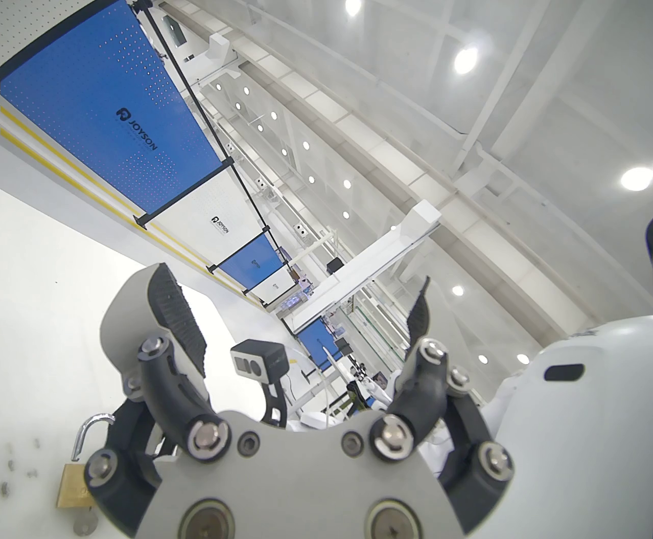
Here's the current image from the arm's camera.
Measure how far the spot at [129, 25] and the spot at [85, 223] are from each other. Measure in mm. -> ~1270 mm
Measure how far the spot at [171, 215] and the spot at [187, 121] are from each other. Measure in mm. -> ~1006 mm
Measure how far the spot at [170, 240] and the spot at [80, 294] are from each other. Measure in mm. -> ~2850 mm
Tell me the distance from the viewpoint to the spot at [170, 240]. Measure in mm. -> ~2743 mm
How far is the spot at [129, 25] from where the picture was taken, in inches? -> ~49.7 in
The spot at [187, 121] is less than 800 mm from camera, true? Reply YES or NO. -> NO
